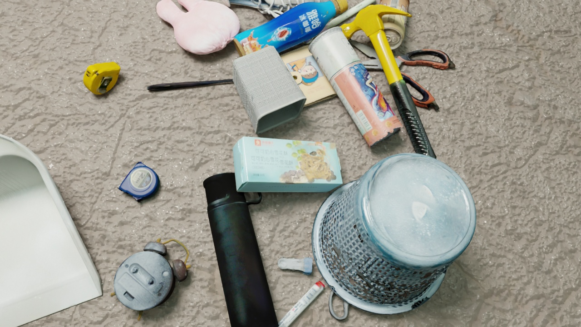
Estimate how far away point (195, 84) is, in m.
0.749
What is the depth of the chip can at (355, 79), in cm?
74.3
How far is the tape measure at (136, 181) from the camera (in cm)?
68.1
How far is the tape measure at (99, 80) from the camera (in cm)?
71.8
